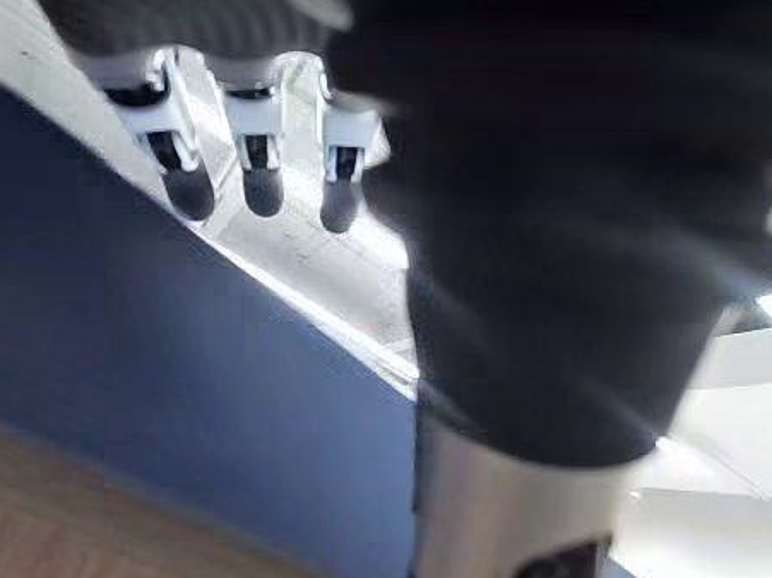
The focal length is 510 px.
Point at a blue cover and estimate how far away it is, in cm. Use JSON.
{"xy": [9, 279], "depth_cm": 6.8}
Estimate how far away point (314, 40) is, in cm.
6.5
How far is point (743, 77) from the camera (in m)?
0.044
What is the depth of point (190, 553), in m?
0.093
